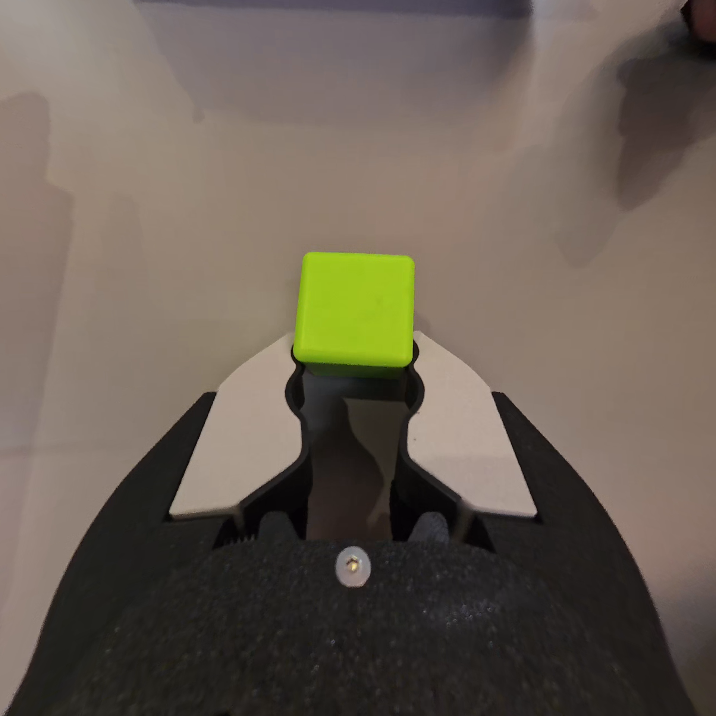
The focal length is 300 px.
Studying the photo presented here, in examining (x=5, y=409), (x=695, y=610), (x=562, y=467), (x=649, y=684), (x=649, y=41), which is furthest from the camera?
(x=649, y=41)

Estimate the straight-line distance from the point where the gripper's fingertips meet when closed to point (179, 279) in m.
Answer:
0.096

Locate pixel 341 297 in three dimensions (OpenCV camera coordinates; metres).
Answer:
(-0.006, -0.022, 0.107)

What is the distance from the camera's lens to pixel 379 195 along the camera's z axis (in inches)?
6.37

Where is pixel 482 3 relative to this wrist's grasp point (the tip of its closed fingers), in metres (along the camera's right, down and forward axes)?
(0.078, -0.209, 0.042)

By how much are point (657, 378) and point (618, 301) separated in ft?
0.130

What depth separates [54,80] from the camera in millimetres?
181

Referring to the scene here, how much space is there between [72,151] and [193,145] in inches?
2.73

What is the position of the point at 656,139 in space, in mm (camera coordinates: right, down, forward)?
(163, -119, 164)

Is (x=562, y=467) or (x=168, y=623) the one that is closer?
(x=168, y=623)

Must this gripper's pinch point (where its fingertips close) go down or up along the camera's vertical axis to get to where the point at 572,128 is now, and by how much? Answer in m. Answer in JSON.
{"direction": "up", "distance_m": 0.118}

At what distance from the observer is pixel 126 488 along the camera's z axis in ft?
0.212

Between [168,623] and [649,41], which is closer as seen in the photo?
[168,623]

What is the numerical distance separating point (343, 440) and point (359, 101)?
0.621ft

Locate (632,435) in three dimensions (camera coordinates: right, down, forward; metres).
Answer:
(0.123, 0.035, 0.135)

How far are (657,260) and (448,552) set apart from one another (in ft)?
0.613

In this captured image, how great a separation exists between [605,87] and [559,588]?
25.2 cm

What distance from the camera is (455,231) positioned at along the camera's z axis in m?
0.156

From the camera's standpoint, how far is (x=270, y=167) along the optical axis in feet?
0.546

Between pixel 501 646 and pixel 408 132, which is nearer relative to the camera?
pixel 501 646

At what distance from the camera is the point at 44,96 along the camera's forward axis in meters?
0.179

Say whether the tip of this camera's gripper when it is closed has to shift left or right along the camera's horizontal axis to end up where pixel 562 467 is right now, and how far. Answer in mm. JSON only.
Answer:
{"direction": "right", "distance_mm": 49}

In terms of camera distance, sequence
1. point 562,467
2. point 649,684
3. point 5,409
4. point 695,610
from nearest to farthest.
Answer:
point 649,684 → point 562,467 → point 695,610 → point 5,409

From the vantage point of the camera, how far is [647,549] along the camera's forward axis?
0.413 feet

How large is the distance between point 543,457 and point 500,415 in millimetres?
15

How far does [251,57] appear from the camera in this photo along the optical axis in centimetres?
18.1

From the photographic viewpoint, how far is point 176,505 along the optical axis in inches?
2.43
